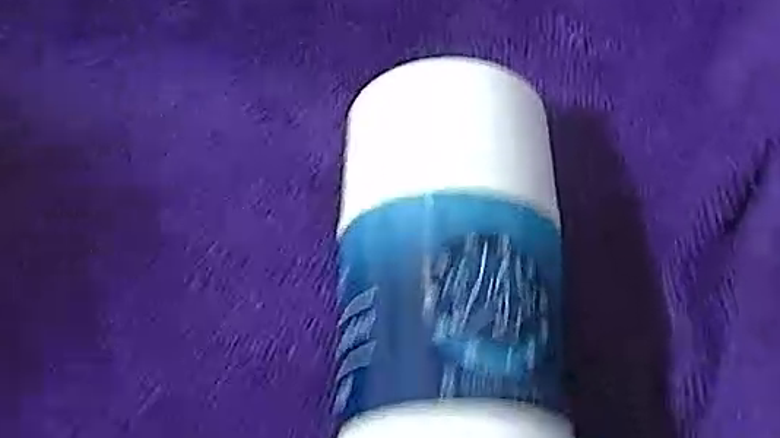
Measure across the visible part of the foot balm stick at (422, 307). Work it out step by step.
Physical size ≈ 3.3 cm
Opposite edges: (338, 307), (561, 307)
Size in the image = 561 - 338 = 223 px
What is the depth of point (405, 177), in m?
0.14
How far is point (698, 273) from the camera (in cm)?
15.1
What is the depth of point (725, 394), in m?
0.13
